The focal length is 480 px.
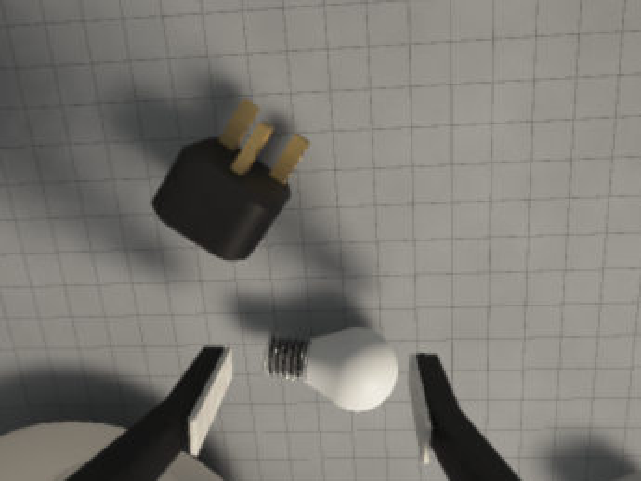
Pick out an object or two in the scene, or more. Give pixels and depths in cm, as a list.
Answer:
- plug (225, 190): 15.2 cm
- bulb (337, 364): 18.2 cm

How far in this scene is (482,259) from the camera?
0.189 m

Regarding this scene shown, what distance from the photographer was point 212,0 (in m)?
0.171

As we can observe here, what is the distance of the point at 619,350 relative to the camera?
0.638 feet

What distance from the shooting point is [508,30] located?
0.161 m

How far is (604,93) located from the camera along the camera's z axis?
0.536ft

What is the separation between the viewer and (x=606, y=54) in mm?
159

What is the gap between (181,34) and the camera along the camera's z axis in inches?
6.96
